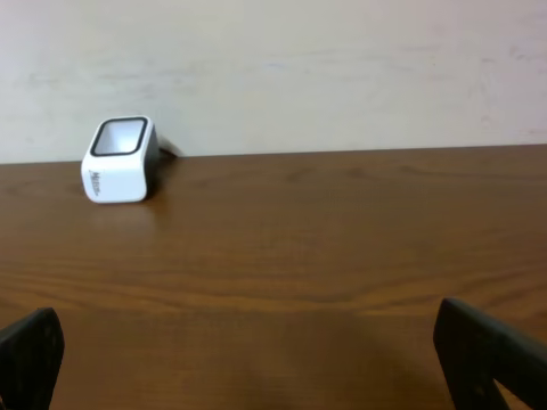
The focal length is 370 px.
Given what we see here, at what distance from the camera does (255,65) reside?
53.7cm

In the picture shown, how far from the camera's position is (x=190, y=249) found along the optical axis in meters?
0.392

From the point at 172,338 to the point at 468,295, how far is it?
0.248m

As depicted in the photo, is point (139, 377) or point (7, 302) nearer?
point (139, 377)

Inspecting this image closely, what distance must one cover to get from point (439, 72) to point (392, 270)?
32.9 centimetres

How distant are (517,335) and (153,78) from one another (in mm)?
571

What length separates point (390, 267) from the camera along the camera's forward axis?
0.356m

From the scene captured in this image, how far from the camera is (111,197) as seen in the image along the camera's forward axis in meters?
0.479

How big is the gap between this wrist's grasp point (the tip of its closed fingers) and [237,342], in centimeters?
20.8

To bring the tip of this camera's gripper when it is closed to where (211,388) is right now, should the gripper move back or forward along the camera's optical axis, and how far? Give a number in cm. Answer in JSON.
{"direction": "forward", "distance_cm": 16.1}

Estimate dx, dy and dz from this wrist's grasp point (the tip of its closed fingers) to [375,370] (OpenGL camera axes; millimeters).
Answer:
(79, -82, -171)

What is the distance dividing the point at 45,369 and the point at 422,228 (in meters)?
0.388

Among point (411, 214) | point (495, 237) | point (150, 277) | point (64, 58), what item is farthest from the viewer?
point (64, 58)

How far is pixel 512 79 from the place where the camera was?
0.538 metres

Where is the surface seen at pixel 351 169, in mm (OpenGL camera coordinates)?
(109, 51, -535)

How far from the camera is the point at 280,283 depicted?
34.3 cm

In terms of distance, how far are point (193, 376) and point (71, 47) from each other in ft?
1.689

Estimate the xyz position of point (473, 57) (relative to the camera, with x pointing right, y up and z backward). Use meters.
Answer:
(0.271, 0.201, -0.525)

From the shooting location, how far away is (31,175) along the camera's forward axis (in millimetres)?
578

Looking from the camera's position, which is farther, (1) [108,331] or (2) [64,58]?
(2) [64,58]

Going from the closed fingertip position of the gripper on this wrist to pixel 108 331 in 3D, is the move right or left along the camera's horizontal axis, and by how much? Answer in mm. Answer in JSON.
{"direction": "left", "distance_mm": 130}

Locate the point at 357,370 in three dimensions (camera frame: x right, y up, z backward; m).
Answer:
(0.058, -0.117, -0.265)

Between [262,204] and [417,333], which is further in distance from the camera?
[262,204]

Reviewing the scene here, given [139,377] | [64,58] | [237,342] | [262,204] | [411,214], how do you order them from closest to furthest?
1. [139,377]
2. [237,342]
3. [411,214]
4. [262,204]
5. [64,58]

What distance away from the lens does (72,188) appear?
533 mm

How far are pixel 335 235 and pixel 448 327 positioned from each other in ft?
1.019

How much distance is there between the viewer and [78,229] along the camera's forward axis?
1.435 feet
